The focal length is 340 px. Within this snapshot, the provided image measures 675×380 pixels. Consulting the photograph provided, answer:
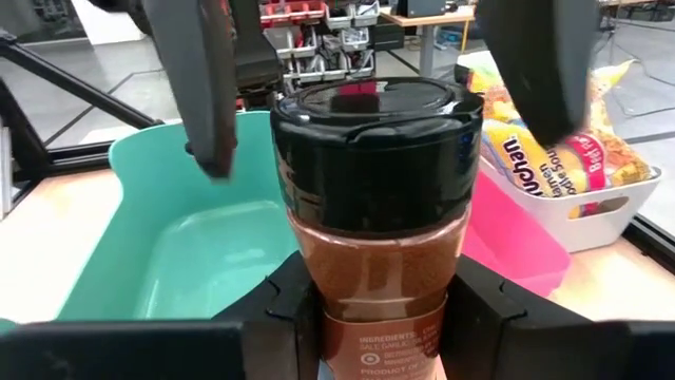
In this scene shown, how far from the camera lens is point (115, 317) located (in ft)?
0.916

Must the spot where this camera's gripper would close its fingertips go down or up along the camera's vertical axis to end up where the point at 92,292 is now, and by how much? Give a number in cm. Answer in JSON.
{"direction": "down", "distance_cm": 6.0}

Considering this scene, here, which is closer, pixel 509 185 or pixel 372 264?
pixel 372 264

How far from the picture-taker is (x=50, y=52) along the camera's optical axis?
4.469 meters

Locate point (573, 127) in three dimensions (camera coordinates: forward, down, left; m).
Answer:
(0.072, -0.014, -0.050)

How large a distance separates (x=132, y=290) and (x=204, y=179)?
0.148m

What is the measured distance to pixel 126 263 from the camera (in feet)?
1.041

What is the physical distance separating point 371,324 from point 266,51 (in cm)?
50.7

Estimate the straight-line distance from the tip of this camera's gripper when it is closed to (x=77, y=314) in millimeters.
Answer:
246

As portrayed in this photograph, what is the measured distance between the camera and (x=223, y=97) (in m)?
0.074

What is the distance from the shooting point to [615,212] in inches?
12.00

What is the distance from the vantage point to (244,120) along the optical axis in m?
0.387

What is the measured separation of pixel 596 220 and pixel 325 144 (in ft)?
1.131

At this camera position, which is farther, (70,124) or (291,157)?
(70,124)

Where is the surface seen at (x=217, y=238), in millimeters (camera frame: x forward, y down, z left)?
(392, 53, 140)

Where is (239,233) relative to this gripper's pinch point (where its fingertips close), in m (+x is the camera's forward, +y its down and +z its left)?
(0.287, 0.030, 0.126)

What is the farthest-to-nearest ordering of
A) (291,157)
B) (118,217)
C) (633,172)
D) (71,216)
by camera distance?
(71,216) > (118,217) > (633,172) > (291,157)

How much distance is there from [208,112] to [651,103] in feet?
11.550

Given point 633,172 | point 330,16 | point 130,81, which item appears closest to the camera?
point 633,172

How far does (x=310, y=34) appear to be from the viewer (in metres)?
1.996

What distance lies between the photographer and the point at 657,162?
6.324 ft

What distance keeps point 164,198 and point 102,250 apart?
0.116 meters

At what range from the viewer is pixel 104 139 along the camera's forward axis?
0.631m

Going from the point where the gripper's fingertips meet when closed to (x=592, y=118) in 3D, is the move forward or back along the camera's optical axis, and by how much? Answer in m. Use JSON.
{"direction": "forward", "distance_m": 0.149}

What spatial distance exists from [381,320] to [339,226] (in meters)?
0.024

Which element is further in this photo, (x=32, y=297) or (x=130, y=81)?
(x=130, y=81)

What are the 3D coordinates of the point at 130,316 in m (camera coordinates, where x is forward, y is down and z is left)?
(0.298, 0.110, 0.185)
